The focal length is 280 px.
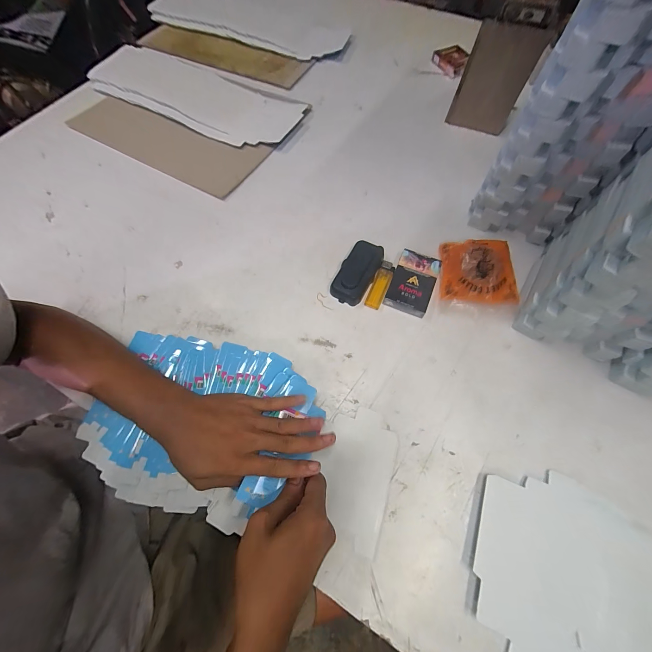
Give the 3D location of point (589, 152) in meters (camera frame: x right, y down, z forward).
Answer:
(0.323, -0.213, 0.343)

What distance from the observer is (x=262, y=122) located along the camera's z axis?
55.5cm

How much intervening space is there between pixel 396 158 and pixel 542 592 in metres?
0.67

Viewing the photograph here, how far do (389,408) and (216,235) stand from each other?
38.9 cm

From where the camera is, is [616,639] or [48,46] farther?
[48,46]

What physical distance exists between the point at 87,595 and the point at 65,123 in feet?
2.65

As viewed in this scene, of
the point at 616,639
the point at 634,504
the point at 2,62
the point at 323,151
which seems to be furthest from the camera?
the point at 2,62

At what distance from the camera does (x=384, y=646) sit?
0.78 meters

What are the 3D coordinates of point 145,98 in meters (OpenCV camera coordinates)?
(-0.377, -0.473, 0.583)

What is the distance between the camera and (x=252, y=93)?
596mm

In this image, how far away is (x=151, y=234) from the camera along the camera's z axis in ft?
1.57

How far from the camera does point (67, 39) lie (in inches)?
41.53

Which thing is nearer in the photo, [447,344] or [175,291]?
[447,344]

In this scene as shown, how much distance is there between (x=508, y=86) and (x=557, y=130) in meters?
0.26

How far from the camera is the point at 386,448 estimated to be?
33.8 cm

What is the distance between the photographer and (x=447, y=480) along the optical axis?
1.071 feet

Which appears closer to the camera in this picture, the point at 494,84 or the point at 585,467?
the point at 585,467

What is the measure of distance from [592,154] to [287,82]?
598mm

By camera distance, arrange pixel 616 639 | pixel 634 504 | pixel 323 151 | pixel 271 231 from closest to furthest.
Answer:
1. pixel 616 639
2. pixel 634 504
3. pixel 271 231
4. pixel 323 151

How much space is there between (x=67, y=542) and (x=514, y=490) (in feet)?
1.54

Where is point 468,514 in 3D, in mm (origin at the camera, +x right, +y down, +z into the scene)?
(159, 210, 312)

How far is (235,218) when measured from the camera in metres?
0.49

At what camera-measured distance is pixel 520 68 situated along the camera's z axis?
1.496 ft
